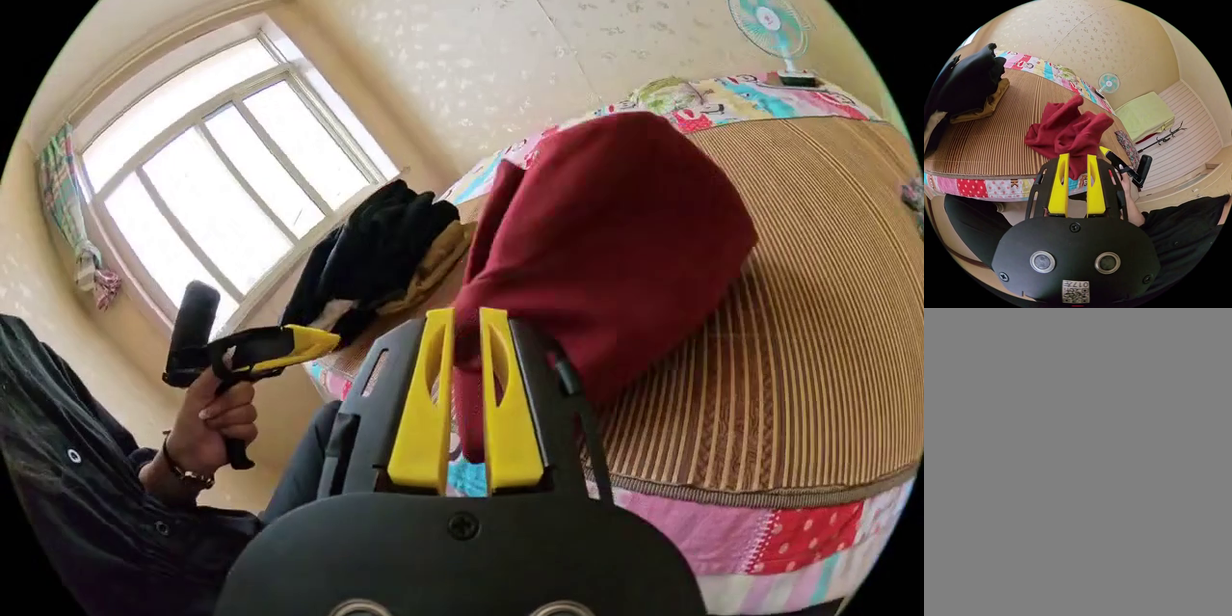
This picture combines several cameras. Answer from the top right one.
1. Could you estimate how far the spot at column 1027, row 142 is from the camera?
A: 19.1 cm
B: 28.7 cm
B
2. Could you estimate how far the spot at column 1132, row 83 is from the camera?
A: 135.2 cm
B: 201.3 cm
A
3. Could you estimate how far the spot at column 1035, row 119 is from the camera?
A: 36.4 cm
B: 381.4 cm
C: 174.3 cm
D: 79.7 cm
A
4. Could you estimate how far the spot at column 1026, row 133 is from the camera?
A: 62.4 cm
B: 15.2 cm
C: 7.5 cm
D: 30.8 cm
D
